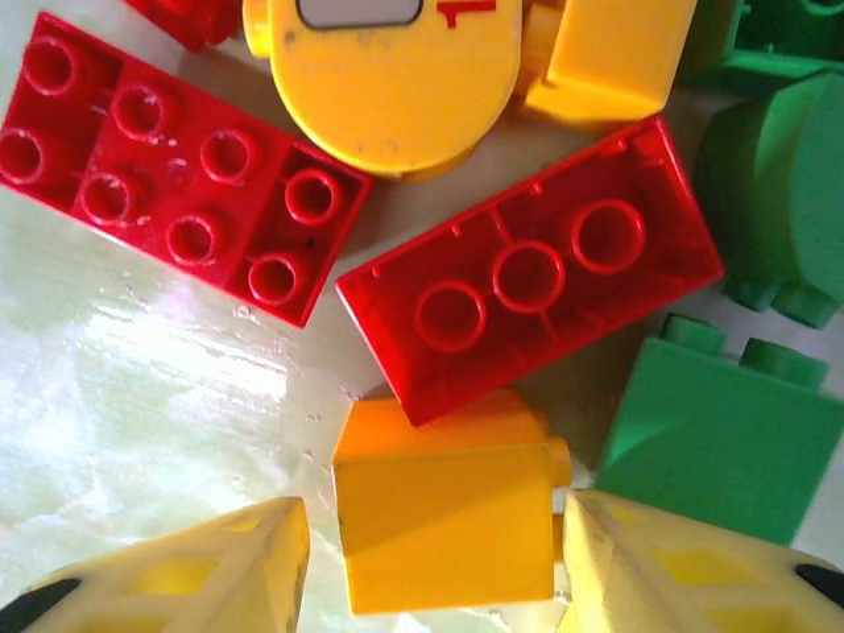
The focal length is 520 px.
Prompt: In standard image coordinates, is the x value of the small red plastic brick at (599, 240) less than half the image width?
Response: No

Prompt: Would you be wrong to say the green brick at (725, 442) is in neither the centre nor the right of the picture?
Response: Yes

Prompt: If the photo is rotated 90 degrees clockwise, which ends up farther right: the small red plastic brick at (599, 240) or the green brick at (725, 442)?
Response: The small red plastic brick

